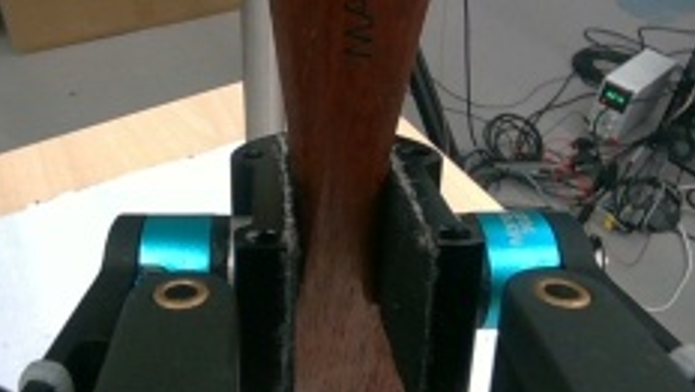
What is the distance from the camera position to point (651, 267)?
138.3cm

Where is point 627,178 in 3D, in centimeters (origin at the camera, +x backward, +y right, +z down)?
(-151.0, 60.4, -4.2)

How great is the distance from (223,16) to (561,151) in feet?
3.393

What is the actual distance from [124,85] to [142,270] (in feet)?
5.522

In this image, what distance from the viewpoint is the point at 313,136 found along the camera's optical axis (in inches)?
3.36

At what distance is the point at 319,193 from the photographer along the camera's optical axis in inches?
3.57

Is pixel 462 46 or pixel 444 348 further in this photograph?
pixel 462 46

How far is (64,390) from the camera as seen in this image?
0.210 feet

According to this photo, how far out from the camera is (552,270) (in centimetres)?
7.7

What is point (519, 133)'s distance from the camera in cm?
162.1

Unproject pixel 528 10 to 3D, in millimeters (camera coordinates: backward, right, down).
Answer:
(-2132, 567, -592)

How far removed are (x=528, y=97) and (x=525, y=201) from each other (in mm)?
416

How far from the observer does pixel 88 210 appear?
1.547ft

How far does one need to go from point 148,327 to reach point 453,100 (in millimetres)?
1725

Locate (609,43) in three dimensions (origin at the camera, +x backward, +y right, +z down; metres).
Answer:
(-2.021, 0.767, -0.456)

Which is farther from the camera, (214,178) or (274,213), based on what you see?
(214,178)

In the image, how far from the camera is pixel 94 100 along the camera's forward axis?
1.580m

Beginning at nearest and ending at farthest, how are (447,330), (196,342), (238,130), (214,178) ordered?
(196,342)
(447,330)
(214,178)
(238,130)

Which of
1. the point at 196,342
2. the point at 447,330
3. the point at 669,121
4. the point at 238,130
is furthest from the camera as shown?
the point at 669,121

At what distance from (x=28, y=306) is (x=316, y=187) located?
0.383 metres

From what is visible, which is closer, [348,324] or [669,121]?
[348,324]

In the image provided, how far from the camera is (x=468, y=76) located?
1826 mm
